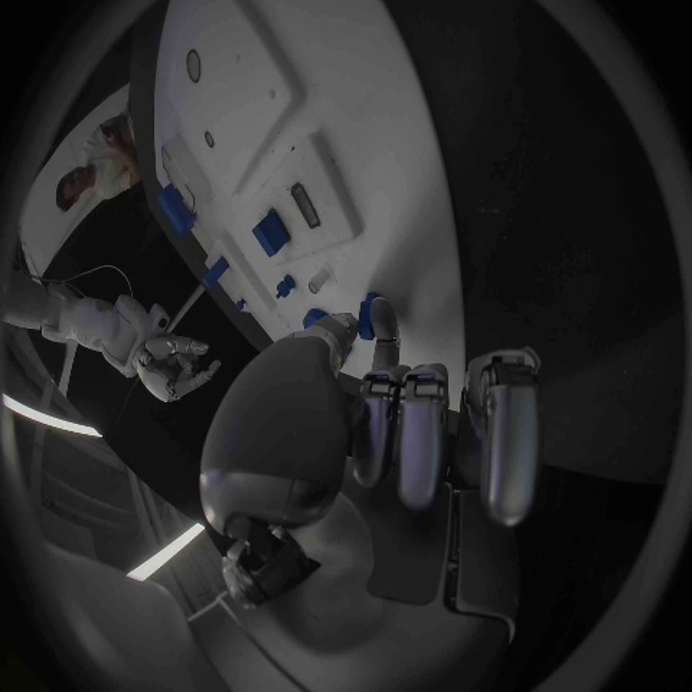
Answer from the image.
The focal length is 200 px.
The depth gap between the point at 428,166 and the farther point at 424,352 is 7.8 cm.
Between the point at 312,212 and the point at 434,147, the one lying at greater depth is the point at 312,212.
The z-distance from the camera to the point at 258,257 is 19.3 cm.
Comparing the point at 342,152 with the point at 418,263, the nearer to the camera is the point at 342,152.
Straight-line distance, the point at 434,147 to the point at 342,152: 4.3 cm.
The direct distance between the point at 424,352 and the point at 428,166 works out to 10.1 cm.
